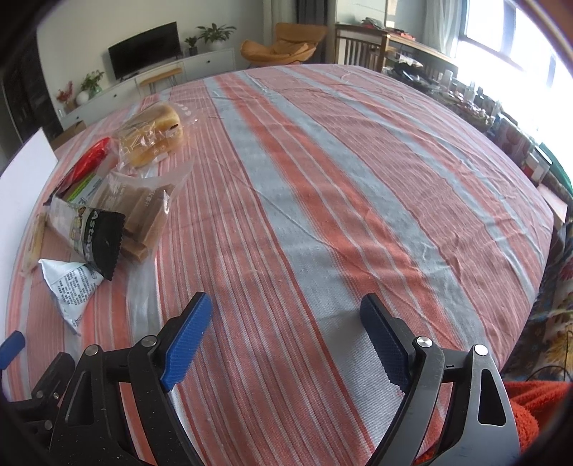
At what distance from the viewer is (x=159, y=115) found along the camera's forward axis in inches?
7.17

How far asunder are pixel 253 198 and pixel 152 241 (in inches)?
3.19

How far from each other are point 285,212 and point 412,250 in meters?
0.095

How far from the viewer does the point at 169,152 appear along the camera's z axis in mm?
211

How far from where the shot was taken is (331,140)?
0.714 feet

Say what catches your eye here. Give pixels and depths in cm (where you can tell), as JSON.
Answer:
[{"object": "clear bag", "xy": [143, 212]}, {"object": "bread", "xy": [154, 136], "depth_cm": 17.6}, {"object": "triangle pouch", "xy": [72, 286]}]

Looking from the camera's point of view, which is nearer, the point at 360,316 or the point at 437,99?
the point at 360,316

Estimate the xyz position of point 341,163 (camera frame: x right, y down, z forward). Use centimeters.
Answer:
(5.4, -6.8, 19.2)

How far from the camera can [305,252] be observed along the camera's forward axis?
13.7 cm

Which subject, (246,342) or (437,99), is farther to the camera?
(437,99)

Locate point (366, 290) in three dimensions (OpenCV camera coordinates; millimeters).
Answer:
(49, 31, 121)

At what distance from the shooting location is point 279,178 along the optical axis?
180 mm

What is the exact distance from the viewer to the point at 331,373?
0.095m

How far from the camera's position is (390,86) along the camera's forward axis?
1.308 ft

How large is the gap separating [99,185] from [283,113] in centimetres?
24.4

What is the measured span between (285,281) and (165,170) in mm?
168

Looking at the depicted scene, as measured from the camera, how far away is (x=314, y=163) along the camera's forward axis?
0.630 feet
